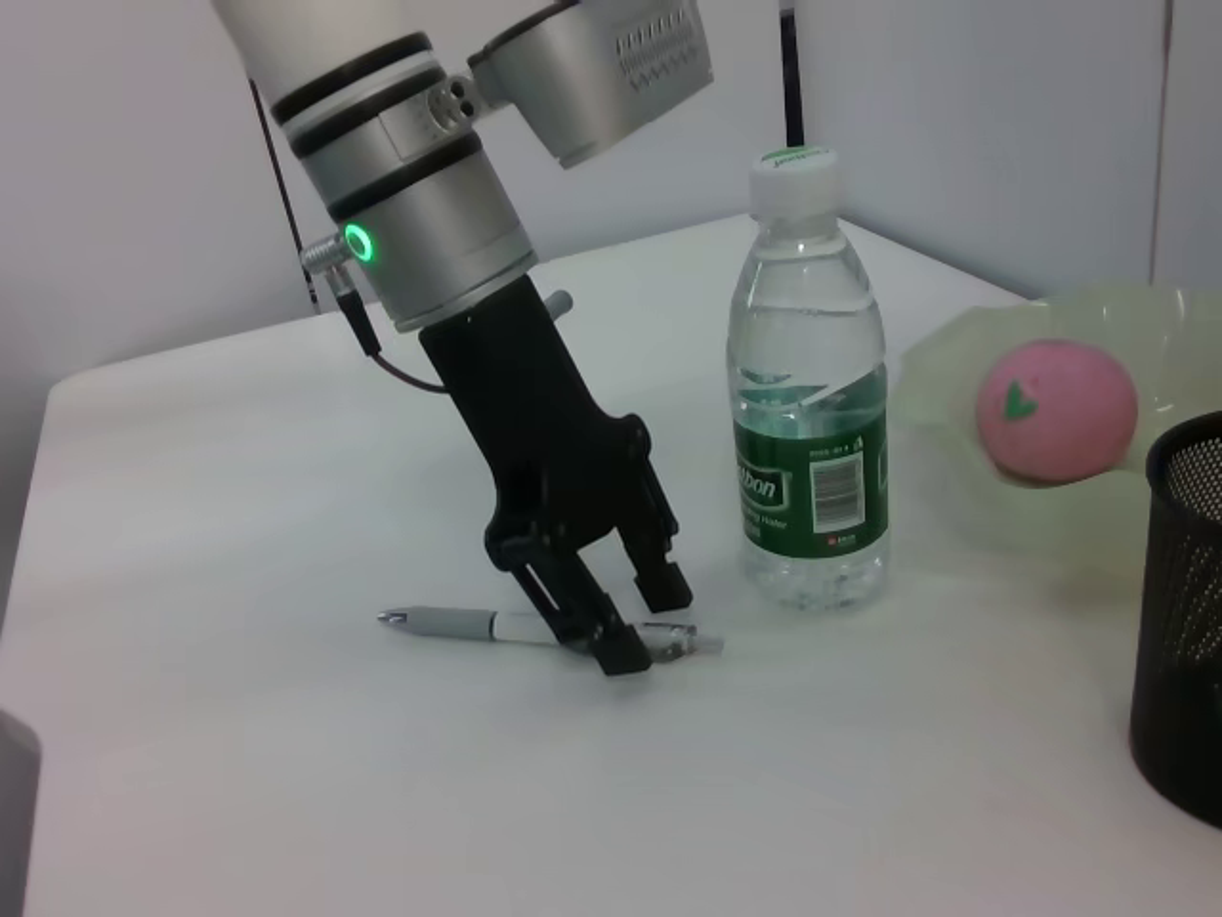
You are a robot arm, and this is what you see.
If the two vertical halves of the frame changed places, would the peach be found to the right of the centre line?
no
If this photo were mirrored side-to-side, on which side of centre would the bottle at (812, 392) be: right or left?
left
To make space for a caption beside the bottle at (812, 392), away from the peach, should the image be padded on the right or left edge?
left
